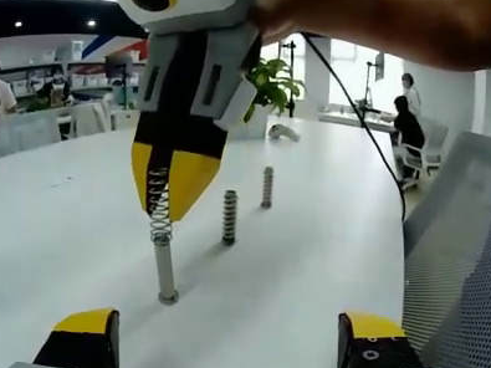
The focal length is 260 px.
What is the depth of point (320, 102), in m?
4.519
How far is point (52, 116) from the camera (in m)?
1.016
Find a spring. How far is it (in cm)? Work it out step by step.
Position in the image: (158, 177)
Endpoints: (157, 169), (162, 245)
Apparent size = √((162 − 157)² + (245 − 169)²) = 76 px
True size ≈ 5.2 cm
Depth = focal length × true size ÷ apparent size = 260 × 5.2 ÷ 76 = 17.8 cm
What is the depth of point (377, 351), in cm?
7.0
